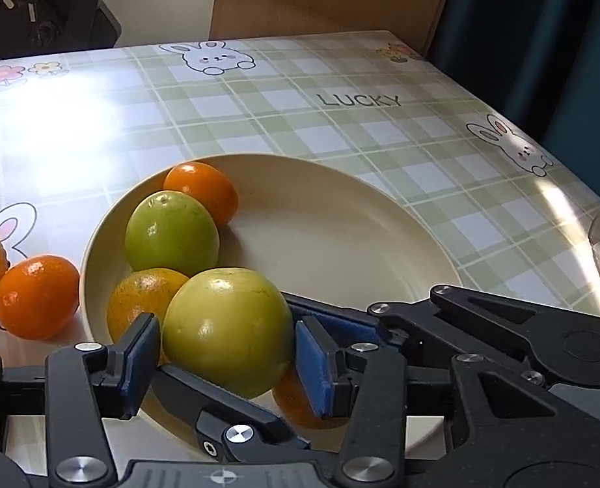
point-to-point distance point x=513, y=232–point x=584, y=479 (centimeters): 32.1
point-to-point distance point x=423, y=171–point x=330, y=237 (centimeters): 13.0
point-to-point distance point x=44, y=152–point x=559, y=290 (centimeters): 37.3
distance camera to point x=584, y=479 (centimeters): 5.6
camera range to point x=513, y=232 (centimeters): 35.0
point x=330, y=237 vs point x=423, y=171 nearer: point x=330, y=237
